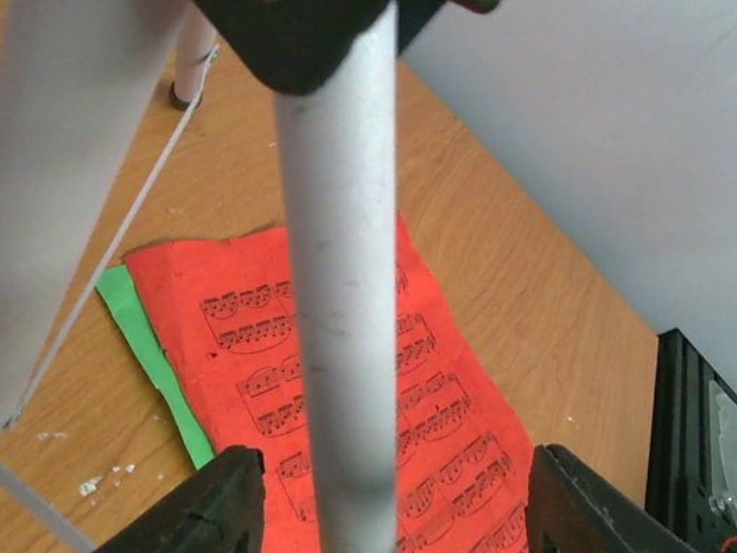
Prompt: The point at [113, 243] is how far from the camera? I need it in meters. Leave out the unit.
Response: 0.275

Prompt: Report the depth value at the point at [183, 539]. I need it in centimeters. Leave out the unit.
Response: 6.4

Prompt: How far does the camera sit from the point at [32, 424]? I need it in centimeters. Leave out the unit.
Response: 21.9

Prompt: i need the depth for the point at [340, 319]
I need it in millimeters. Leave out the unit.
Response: 65

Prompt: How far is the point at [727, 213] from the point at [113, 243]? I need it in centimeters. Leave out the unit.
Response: 57.0

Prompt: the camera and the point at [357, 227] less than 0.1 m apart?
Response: yes

